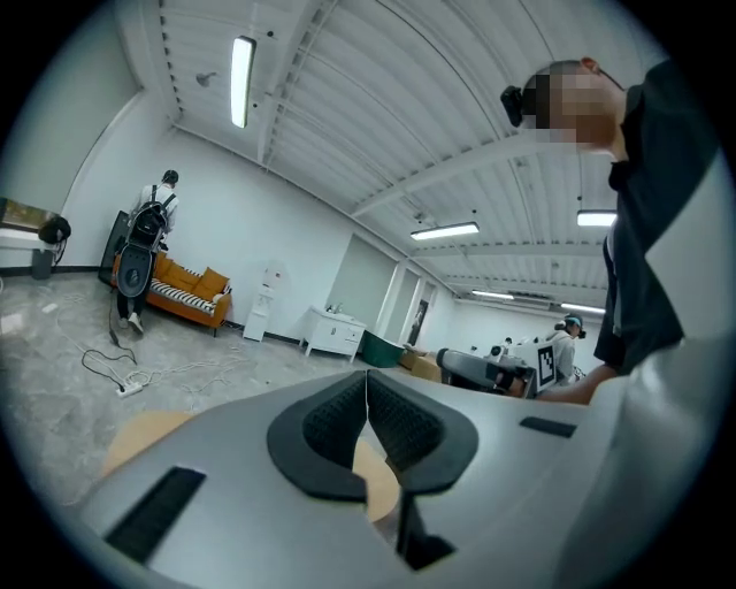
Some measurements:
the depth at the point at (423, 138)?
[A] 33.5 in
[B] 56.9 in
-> B
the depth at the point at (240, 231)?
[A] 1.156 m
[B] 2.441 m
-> B
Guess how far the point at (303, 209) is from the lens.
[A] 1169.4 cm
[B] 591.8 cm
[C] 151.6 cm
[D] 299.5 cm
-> D
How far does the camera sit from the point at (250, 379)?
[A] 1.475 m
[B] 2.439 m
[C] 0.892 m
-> A
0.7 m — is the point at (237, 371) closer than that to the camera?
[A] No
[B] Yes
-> A
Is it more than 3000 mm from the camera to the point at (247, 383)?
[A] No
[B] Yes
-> A
